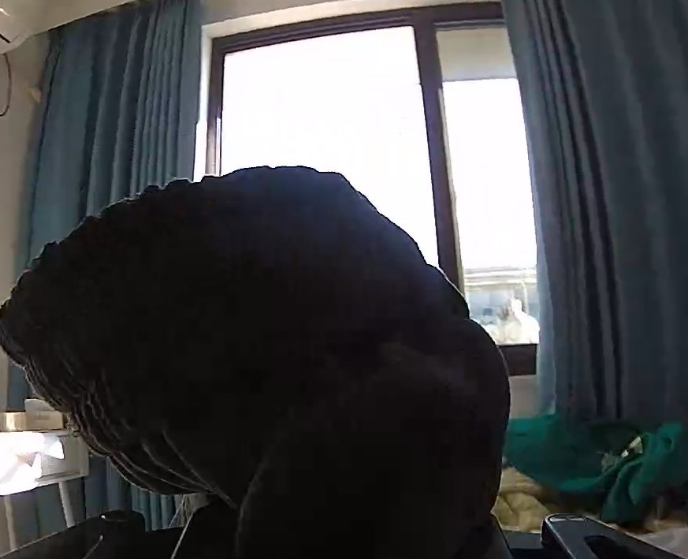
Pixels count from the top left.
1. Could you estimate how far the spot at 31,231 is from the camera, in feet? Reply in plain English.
It's 7.1 feet away.
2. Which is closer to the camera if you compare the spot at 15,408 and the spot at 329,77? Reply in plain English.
the spot at 15,408
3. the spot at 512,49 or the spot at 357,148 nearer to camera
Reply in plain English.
Pretty sure it's the spot at 512,49.
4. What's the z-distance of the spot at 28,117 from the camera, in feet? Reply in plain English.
I'd say 7.5 feet.
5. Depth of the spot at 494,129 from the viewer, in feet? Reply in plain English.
I'd say 7.2 feet.
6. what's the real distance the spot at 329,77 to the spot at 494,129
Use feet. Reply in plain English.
Approximately 2.5 feet.
